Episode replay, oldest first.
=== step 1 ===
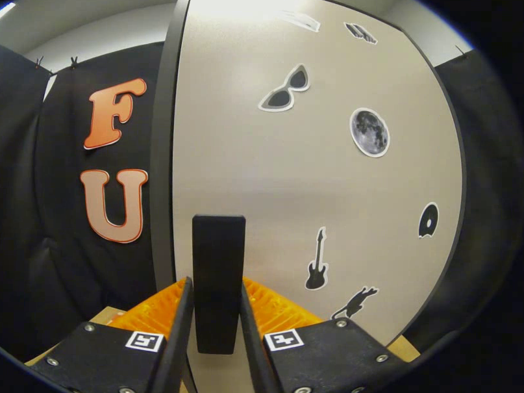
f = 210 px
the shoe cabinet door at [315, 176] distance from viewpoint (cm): 16.0
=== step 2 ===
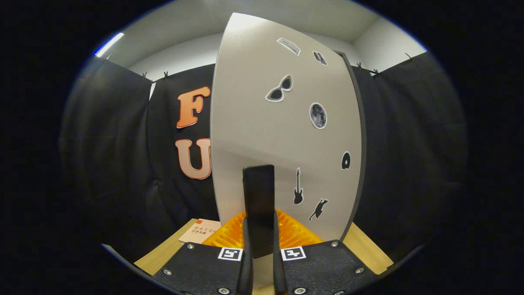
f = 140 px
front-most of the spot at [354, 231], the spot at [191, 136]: spot at [354, 231]
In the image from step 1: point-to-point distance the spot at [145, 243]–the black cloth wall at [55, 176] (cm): 51.4
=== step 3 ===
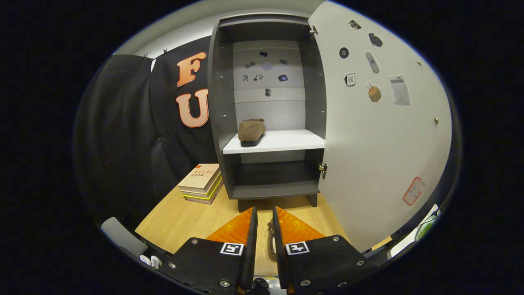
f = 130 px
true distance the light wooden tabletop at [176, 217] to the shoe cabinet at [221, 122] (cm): 49.9
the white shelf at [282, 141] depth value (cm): 43.0
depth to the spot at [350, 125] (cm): 24.3
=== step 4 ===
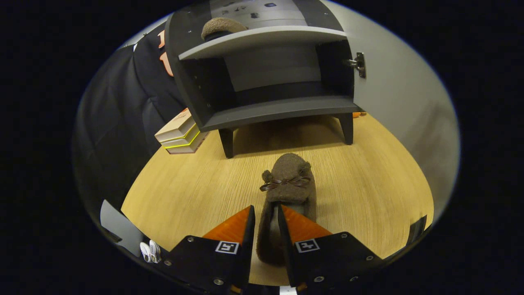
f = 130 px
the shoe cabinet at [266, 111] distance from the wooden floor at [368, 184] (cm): 25.7
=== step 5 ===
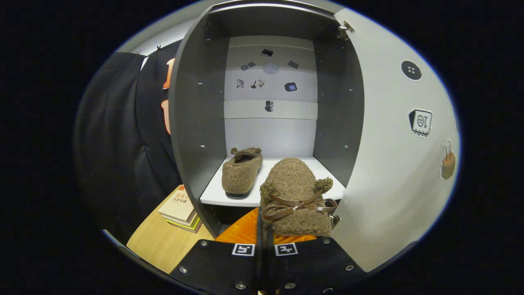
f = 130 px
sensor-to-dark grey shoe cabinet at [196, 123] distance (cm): 23.8
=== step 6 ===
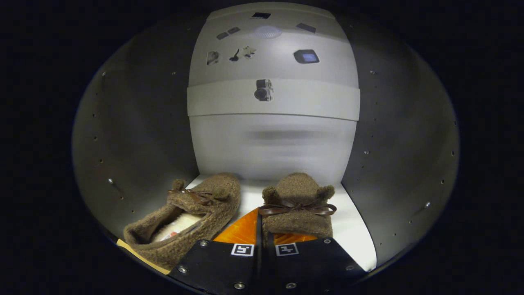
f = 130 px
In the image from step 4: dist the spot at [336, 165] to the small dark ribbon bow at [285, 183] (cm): 14.8
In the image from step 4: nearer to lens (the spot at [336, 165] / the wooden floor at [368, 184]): wooden floor at [368, 184]
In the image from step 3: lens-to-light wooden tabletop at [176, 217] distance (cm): 42.5
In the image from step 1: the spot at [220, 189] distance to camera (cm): 15.4
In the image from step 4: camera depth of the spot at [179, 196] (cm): 27.0
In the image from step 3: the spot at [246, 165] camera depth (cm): 63.8
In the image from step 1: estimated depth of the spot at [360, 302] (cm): 17.6
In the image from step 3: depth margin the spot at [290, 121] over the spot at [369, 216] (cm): 44.8
